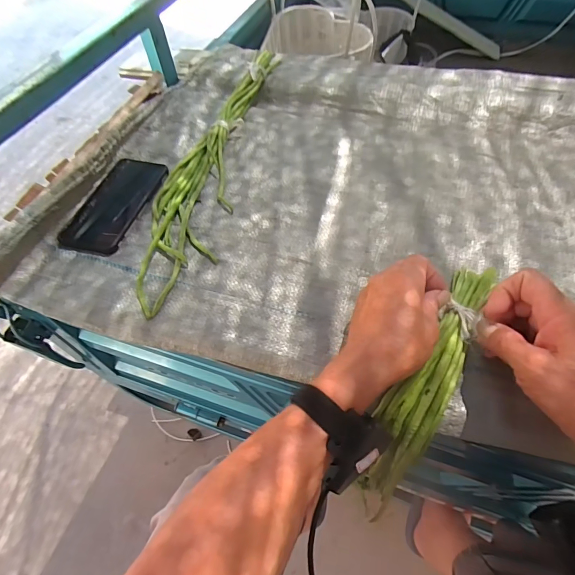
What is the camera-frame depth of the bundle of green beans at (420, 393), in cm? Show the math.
Edge pixels: (494, 269), (363, 490)
Physical size across the view ≈ 24.6 cm
Size in pixels = √((494 − 363)² + (490 − 269)²) = 257 px
Focal length ≈ 380 px
Distance from the camera = focal length × physical size / size in pixels = 380 × 24.6 / 257 = 36.4 cm
